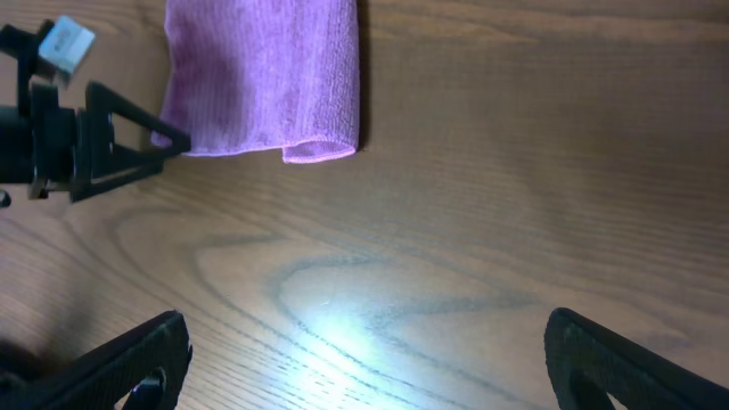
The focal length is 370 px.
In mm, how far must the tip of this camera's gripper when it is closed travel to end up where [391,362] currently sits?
191

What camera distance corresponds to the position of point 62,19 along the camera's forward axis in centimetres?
27.8

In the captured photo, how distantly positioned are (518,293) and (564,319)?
0.566 feet

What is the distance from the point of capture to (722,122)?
22.0 centimetres

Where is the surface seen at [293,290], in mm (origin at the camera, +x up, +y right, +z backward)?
(-72, -55, -302)

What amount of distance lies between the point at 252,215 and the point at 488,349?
0.709 feet

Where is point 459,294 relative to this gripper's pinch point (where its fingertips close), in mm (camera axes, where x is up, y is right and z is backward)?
(-29, 69, -163)

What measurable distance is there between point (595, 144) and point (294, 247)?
232 mm

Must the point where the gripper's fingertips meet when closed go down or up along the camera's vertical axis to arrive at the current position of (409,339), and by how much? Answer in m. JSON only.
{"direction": "down", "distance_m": 0.063}

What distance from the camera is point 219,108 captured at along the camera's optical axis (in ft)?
1.170

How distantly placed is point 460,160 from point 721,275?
0.164m

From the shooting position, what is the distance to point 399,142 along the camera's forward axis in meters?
0.289

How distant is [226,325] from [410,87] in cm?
25.4

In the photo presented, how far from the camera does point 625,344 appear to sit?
7.1 cm

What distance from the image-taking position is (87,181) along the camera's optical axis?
0.247 m

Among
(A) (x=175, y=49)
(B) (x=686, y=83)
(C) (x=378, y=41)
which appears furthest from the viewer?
(A) (x=175, y=49)

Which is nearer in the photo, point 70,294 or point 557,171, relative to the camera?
point 557,171

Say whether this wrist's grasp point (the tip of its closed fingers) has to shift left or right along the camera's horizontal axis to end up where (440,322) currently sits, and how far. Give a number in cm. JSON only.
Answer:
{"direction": "right", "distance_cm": 5.6}

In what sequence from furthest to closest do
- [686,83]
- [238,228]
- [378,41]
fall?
[238,228] → [378,41] → [686,83]

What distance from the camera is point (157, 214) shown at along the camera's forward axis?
1.199ft

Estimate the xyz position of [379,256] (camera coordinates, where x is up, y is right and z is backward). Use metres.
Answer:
(-0.041, 0.014, -0.281)

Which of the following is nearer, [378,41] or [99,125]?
[99,125]

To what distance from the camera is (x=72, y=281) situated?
394 millimetres

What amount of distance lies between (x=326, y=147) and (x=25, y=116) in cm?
21.1

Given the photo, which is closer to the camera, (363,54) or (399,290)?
(399,290)

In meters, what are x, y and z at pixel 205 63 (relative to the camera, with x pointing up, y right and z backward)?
(0.142, -0.158, -0.373)

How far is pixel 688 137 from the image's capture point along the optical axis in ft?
0.736
